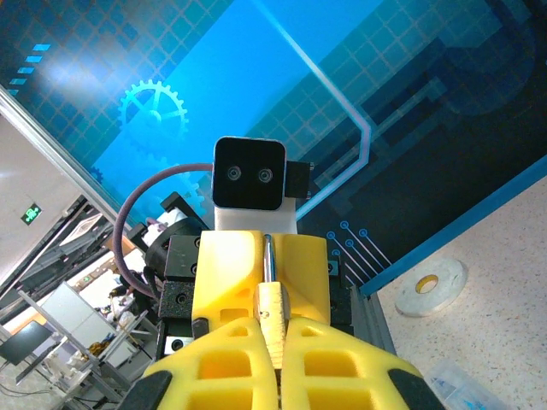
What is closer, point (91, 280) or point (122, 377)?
point (122, 377)

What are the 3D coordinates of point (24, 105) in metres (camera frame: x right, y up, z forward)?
(-0.547, 0.225, 0.724)

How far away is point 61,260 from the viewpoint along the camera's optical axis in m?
4.93

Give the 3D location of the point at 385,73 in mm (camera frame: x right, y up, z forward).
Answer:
(205, 250, 618)

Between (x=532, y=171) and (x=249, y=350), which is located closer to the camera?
(x=249, y=350)

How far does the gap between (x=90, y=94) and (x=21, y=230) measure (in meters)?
4.18

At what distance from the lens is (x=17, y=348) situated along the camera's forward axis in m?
2.86

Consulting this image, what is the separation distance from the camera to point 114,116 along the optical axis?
2.313 feet

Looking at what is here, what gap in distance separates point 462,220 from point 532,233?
0.550 ft

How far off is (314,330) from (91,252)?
5.64m

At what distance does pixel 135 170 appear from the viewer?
2.408ft

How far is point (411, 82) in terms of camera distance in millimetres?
617

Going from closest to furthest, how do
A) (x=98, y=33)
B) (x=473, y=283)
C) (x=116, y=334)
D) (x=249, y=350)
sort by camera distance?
1. (x=249, y=350)
2. (x=473, y=283)
3. (x=98, y=33)
4. (x=116, y=334)

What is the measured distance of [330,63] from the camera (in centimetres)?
62.4

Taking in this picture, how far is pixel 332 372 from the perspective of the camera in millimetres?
73

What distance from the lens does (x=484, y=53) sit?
23.22 inches

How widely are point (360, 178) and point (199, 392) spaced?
2.146 ft
